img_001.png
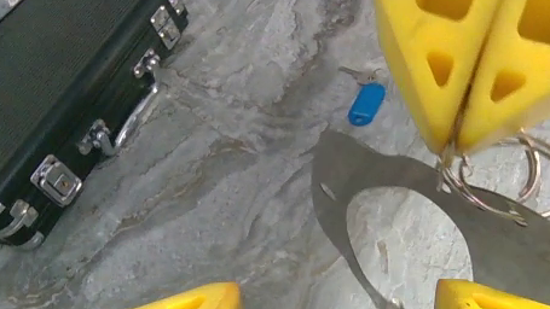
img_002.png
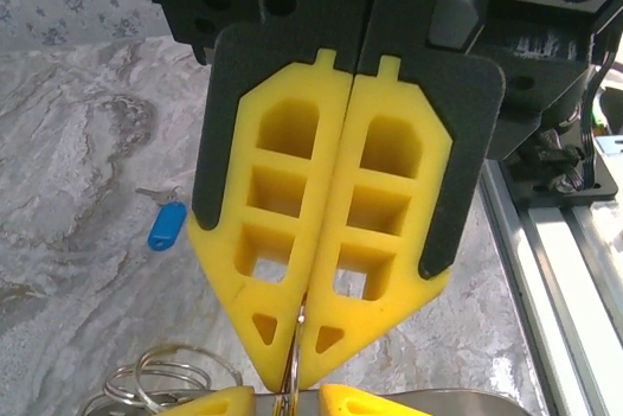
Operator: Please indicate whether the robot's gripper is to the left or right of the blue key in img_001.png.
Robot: Left.
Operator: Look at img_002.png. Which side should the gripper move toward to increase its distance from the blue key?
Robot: Right.
